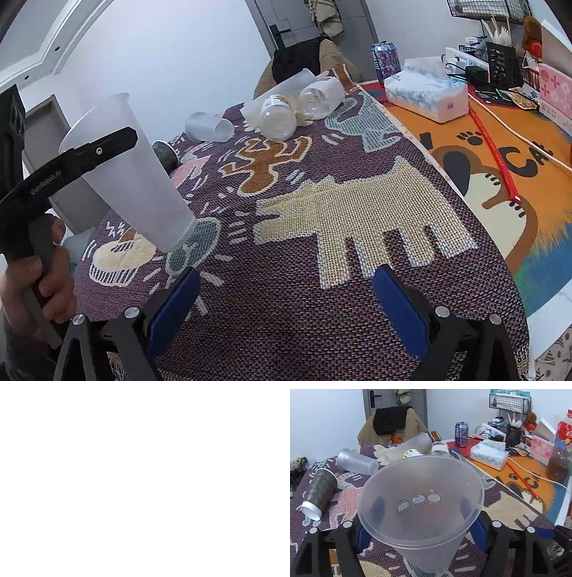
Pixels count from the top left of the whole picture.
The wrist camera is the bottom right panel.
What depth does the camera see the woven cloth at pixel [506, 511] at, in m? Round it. 0.25m.
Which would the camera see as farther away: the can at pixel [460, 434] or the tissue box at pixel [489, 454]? The can.
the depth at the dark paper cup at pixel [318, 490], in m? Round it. 0.25m.
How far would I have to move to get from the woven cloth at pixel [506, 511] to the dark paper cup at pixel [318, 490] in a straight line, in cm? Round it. 47cm.
